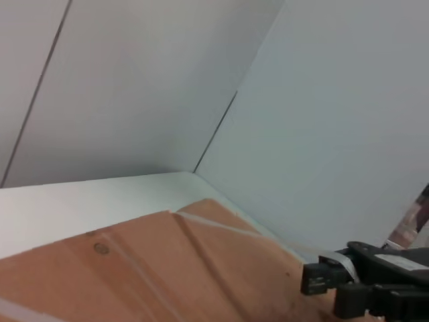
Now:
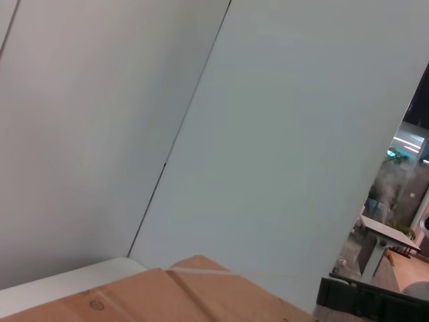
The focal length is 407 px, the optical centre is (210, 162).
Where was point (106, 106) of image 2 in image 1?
[191, 9]
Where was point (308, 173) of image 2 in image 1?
[400, 104]
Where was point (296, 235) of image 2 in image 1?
[374, 169]
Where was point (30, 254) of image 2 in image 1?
[107, 153]
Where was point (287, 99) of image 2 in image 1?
[389, 19]
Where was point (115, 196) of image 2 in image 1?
[189, 109]
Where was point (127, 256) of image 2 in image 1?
[193, 171]
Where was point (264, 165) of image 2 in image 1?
[350, 91]
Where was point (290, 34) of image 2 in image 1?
out of view
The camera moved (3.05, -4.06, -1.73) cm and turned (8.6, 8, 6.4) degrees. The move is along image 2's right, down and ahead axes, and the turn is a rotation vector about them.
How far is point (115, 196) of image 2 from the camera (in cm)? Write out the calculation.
Same point in image 1: (189, 109)
Lens distortion: small
Without the rotation = (189, 109) rotated by (-8.6, -8, -6.4) degrees = (129, 176)
Disparity in y = 176 − 196 = -20 px
Pixels from centre = 176 − 162 = 14 px
Depth = (focal length × move down − pixels from centre × move ahead) ÷ disparity = (407 × (-4.06) − 14 × (-1.73)) ÷ (-20) = (-1652.42 − (-24.22)) ÷ (-20) = -1628.2 ÷ (-20) = 81.4 cm
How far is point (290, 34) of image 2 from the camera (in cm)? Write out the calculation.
Same point in image 1: out of view, so can't triangulate
Depth ≈ 78.4 cm
